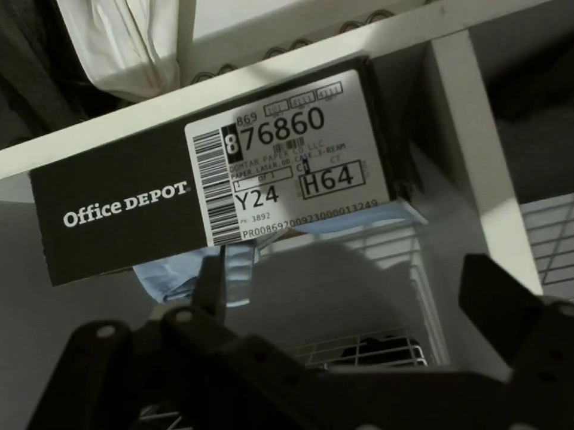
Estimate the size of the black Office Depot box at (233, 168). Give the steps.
Actual size ≈ 22.2 cm
Endpoints: (39, 221), (391, 125)
Size in the image = sqrt((391 - 39)^2 + (221 - 125)^2) = 365 px
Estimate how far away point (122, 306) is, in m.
0.470
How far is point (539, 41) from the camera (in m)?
0.266
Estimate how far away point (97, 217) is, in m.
0.269
